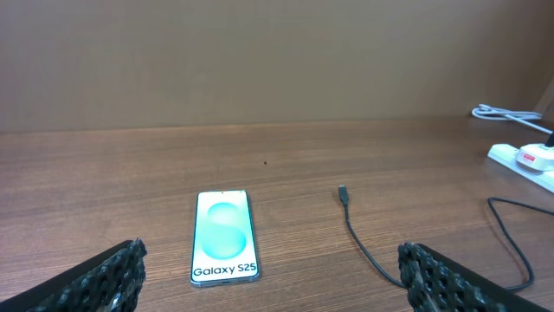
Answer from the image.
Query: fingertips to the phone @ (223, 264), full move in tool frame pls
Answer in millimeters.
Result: left: 56 / down: 158 / forward: 142
